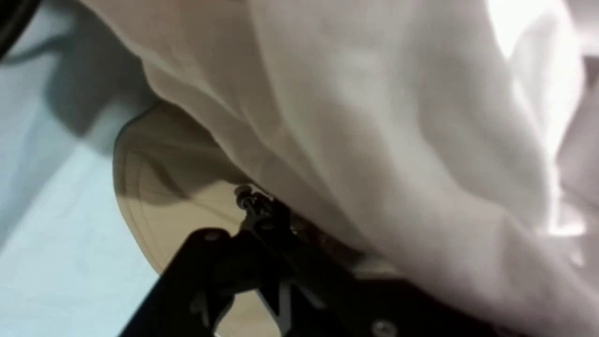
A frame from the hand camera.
how far away is the spot at (83, 316) from the camera in this shot
I need it in millimeters. Leave out the unit.
255
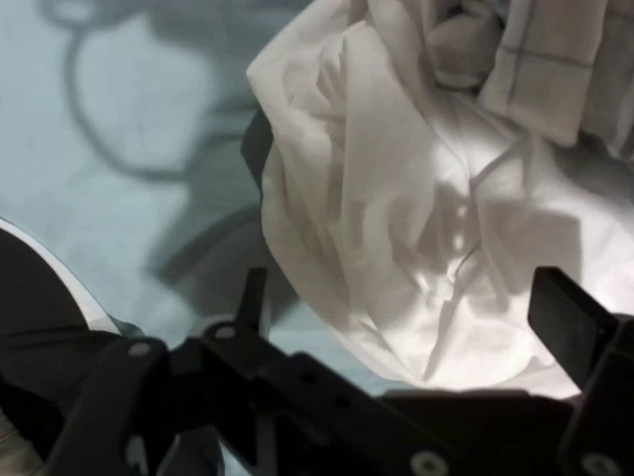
how far away is the spot at (419, 244) from the camera in this shot
I need it in millimeters. Leave out the unit.
208
